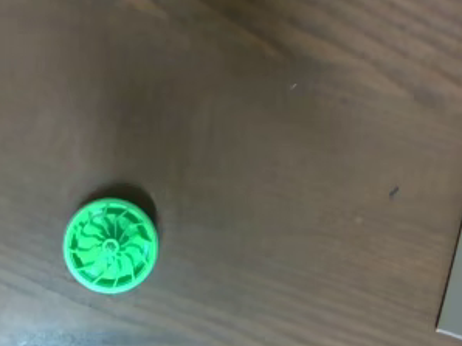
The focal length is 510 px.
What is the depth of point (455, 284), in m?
0.315
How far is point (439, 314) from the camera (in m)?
0.325
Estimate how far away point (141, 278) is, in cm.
27.9
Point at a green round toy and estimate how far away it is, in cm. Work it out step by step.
Location: (112, 239)
Endpoints: (110, 199), (110, 294)
Size in pixels = 294 − 199 = 95 px
Actual size ≈ 5.2 cm
Depth = focal length × actual size / size in pixels = 510 × 5.2 / 95 = 27.9 cm
